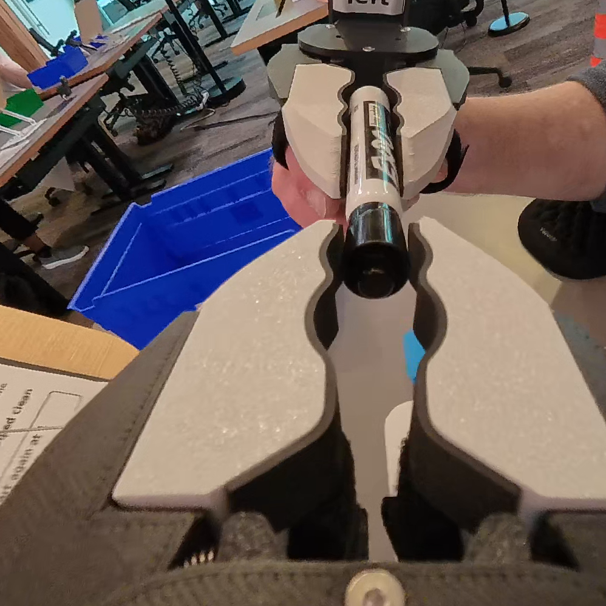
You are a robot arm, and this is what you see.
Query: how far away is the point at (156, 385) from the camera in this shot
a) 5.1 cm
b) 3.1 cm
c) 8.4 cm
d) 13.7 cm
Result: c
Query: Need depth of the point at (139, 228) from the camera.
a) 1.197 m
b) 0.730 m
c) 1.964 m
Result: b
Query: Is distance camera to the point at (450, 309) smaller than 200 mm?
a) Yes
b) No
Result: a
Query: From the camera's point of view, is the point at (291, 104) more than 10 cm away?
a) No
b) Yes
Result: b
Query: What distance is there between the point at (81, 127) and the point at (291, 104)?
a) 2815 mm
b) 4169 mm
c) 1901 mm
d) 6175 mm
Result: a
